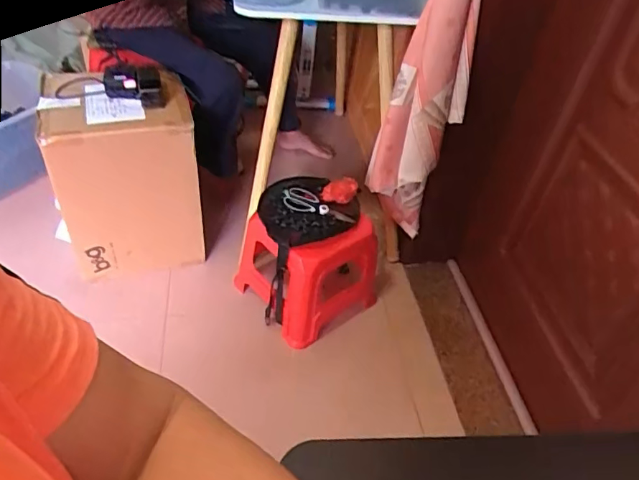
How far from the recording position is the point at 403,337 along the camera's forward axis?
1457 mm

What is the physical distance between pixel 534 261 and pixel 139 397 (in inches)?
51.61

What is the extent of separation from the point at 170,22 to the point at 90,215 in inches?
24.66

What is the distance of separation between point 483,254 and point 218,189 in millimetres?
832

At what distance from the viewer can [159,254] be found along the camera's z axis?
59.37 inches

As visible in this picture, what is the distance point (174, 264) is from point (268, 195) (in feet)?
1.347

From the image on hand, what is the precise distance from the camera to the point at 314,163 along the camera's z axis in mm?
2120

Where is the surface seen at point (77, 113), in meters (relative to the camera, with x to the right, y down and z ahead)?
(-0.608, -0.316, 1.282)

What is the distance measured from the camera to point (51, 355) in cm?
26.5

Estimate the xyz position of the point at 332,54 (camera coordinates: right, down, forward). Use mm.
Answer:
(65, -909, 2503)

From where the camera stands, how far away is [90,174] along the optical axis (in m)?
1.277

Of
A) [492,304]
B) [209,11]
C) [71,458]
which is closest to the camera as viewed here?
[71,458]

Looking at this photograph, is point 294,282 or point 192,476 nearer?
point 192,476

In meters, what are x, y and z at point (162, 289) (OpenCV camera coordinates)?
(-0.477, 0.152, 1.555)

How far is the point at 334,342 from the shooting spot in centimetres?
153.3

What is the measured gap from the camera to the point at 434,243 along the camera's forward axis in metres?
1.560

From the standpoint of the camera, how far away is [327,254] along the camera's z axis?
118.5 cm

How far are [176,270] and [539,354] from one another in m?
1.181

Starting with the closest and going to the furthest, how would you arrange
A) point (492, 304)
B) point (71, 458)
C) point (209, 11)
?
point (71, 458) → point (492, 304) → point (209, 11)

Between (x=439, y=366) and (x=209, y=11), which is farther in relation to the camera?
(x=209, y=11)

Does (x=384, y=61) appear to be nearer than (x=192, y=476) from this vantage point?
No

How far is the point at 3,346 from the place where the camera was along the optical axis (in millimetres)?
238

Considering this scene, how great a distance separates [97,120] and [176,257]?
460mm
